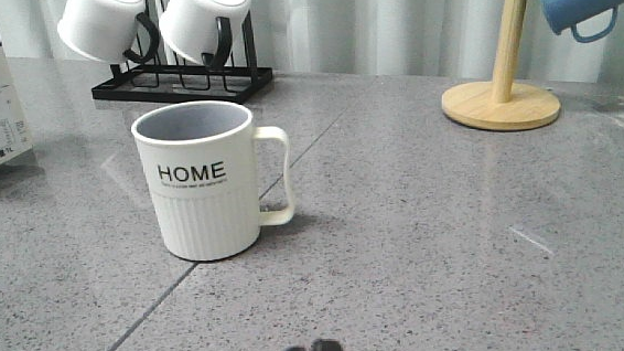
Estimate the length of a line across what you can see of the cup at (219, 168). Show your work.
Physical size: about 11.5 cm
Opposite edges: (199, 101), (243, 249)
Apparent size = sqrt((243 - 199)^2 + (249 - 101)^2) = 154 px
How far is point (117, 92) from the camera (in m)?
0.762
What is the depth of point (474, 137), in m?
0.558
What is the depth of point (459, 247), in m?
0.387
